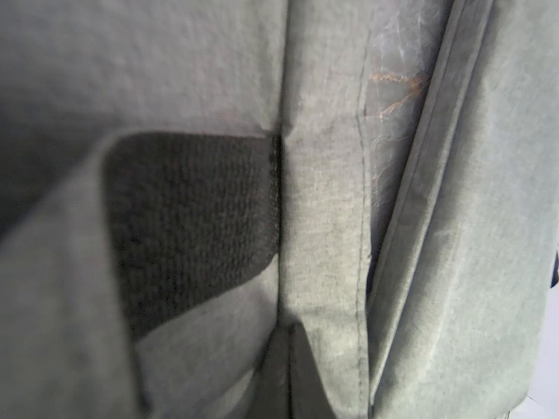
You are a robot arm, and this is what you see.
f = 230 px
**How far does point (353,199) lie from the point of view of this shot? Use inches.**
3.3

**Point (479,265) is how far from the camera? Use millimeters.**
115

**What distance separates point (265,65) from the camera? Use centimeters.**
7.3

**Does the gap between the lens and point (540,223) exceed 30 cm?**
no

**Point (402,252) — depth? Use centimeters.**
11.2

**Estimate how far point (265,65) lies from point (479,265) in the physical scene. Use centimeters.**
13.1

